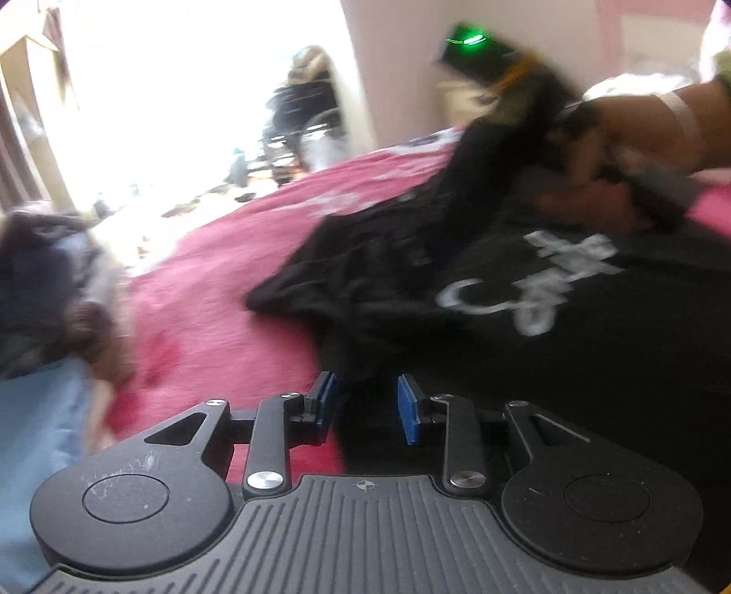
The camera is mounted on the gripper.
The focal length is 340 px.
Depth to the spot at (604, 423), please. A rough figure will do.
14 cm
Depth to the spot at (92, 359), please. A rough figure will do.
24 cm
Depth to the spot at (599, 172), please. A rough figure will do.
15 cm
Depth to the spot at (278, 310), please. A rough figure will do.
28 cm
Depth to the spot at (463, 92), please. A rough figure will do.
131 cm
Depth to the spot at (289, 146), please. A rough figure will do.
188 cm
